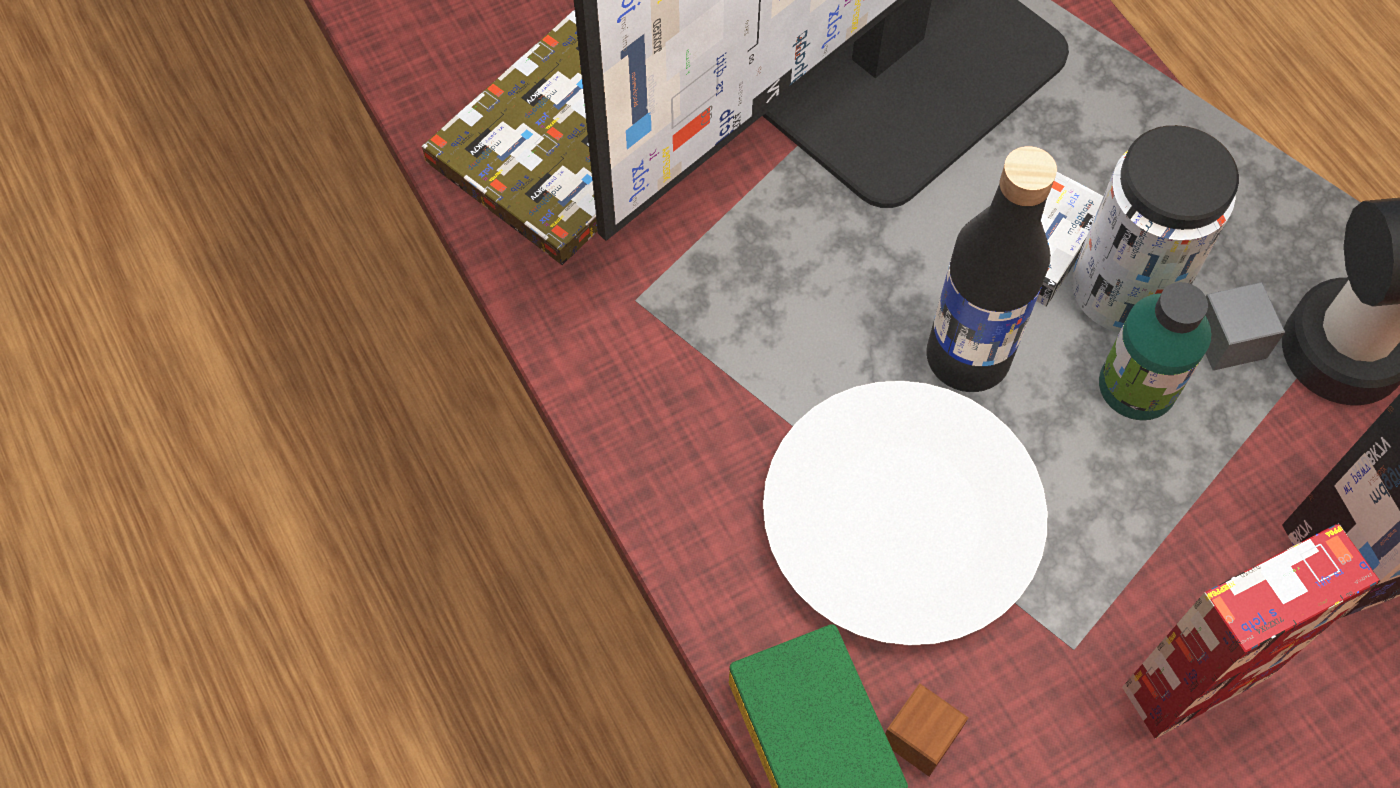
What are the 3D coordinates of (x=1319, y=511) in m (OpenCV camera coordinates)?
(0.394, 0.075, 1.016)

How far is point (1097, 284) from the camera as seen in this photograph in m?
1.098

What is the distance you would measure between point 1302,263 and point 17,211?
5.009 ft

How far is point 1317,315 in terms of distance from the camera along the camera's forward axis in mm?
1100

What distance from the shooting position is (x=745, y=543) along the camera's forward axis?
106.3cm

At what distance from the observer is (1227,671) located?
2.873ft

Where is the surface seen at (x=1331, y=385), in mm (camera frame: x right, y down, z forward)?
(431, -6, 1090)

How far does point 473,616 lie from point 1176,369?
0.942 m

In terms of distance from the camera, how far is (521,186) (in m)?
1.161

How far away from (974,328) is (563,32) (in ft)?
1.353

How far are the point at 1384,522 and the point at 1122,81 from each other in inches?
17.04

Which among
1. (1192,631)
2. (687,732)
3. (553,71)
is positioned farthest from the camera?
(687,732)

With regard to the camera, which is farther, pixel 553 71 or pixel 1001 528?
pixel 553 71

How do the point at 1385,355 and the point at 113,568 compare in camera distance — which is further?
the point at 113,568

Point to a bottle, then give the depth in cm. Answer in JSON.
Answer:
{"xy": [1156, 352], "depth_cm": 102.8}

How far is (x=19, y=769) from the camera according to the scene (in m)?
1.674

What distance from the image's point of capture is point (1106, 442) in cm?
109.6

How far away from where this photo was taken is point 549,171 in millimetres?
1167
